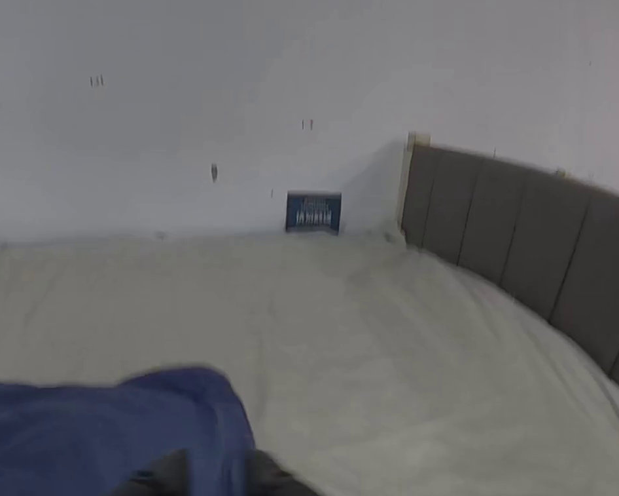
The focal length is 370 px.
how far away is pixel (377, 146) from the camera in this shot
(Unit: millimeters) -> 1173
From the camera, how far is pixel (356, 474) (millimeters)? -> 326
How far is pixel (57, 447) from me, looking through this camera (millimeters)? -> 266
What is the distance between pixel (474, 331) and pixel (138, 430), measured point to point (millimeters)? -> 547
Distance, pixel (471, 111) to pixel (335, 450) (millimeters)? -> 1256
